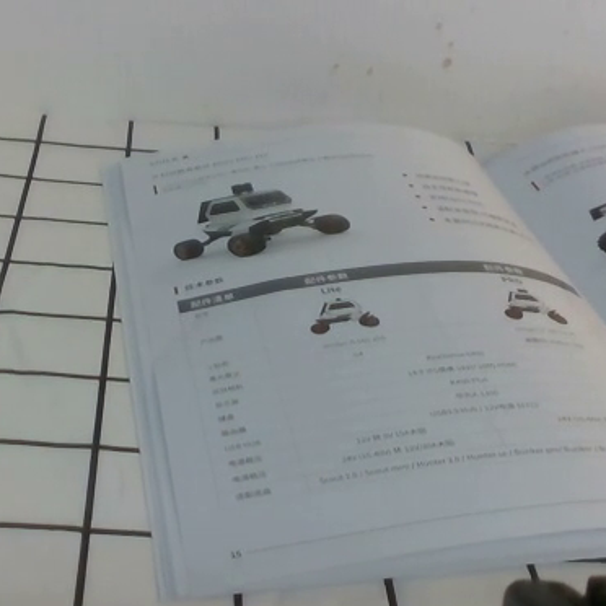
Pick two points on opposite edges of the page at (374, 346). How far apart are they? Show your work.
Real size: about 19.9 cm
Edge pixels: (132, 380), (596, 316)
Size in pixels = sqrt((596 - 132)^2 + (380 - 316)^2) = 468 px
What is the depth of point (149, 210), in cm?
46.9
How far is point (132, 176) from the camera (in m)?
0.498
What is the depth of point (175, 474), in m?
0.332
